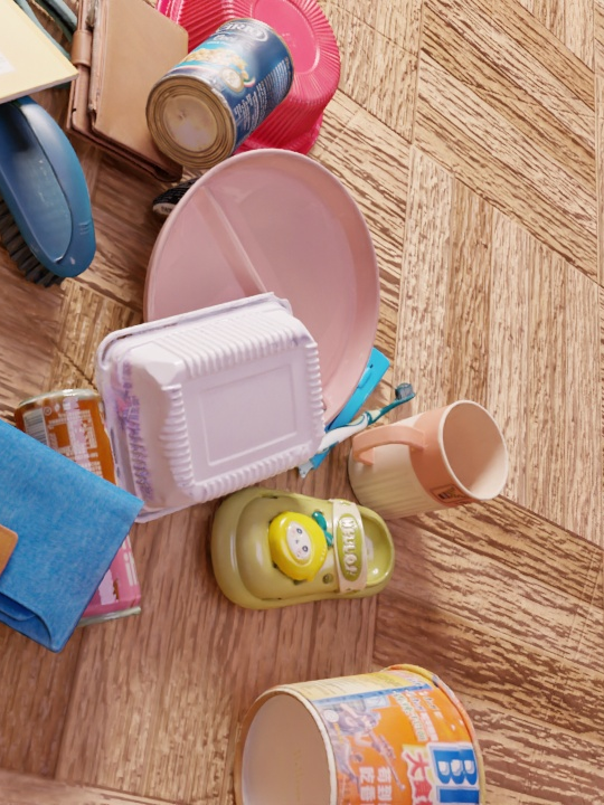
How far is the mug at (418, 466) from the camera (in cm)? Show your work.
Opposite edges: (351, 488), (504, 441)
True size parallel to the image plane ≈ 13.1 cm
Apparent size = √((504 - 351)² + (488 - 441)²) = 160 px
Focal length ≈ 1030 px
Distance from the camera = focal length × true size / apparent size = 1030 × 13.1 / 160 = 84.3 cm
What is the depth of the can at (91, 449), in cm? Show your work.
Opposite edges: (54, 390), (105, 620)
True size parallel to the image plane ≈ 15.1 cm
Apparent size = √((105 - 54)² + (620 - 390)²) = 236 px
Distance from the camera = focal length × true size / apparent size = 1030 × 15.1 / 236 = 65.9 cm
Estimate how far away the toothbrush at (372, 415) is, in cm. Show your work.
Opposite edges: (319, 447), (412, 387)
True size parallel to the image plane ≈ 9.4 cm
Apparent size = √((412 - 319)² + (447 - 387)²) = 111 px
Distance from the camera = focal length × true size / apparent size = 1030 × 9.4 / 111 = 87.2 cm
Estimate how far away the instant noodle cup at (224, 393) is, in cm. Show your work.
Opposite edges: (106, 426), (320, 373)
True size parallel to the image plane ≈ 15.5 cm
Apparent size = √((320 - 106)² + (426 - 373)²) = 220 px
Distance from the camera = focal length × true size / apparent size = 1030 × 15.5 / 220 = 72.6 cm
